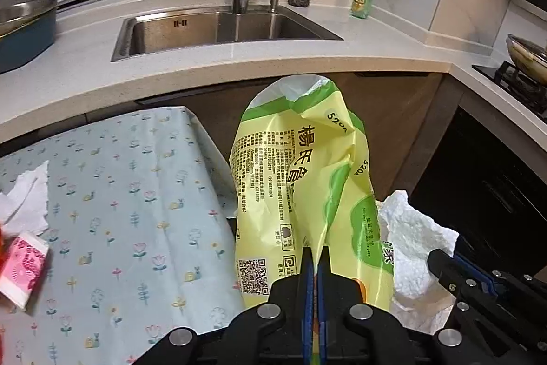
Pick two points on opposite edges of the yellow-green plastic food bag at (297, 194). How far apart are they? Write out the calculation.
Physical size ≈ 7.3 cm
Endpoints: (238, 198), (373, 190)
Size in the image = √((373 - 238)² + (198 - 190)²) = 135 px
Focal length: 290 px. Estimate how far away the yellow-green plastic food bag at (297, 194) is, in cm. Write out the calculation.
Distance = focal length × physical size / size in the image = 290 × 7.3 / 135 = 15.7 cm
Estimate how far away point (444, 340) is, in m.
0.07
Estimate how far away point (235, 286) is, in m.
0.27
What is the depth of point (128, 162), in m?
0.35
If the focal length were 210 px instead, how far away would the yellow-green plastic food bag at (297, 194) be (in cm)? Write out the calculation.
Distance = focal length × physical size / size in the image = 210 × 7.3 / 135 = 11.4 cm
